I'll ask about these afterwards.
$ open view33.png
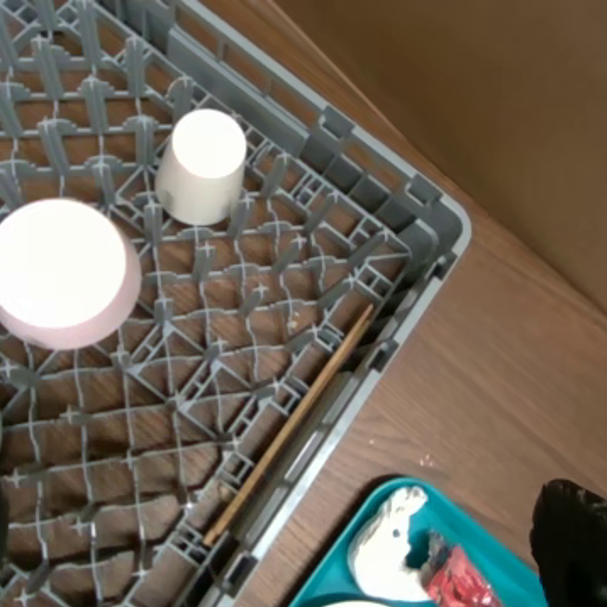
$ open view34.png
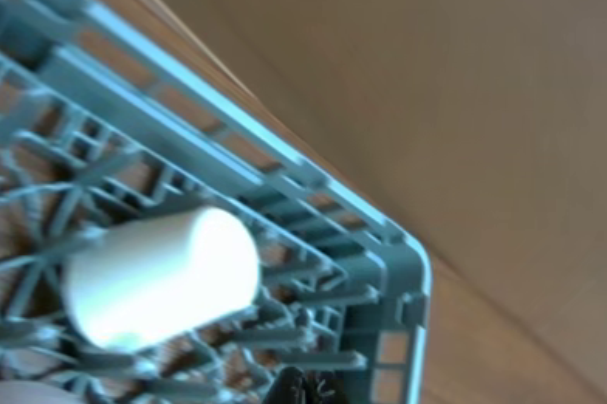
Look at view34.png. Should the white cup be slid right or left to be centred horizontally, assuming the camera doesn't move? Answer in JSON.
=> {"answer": "right"}
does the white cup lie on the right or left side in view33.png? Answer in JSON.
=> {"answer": "left"}
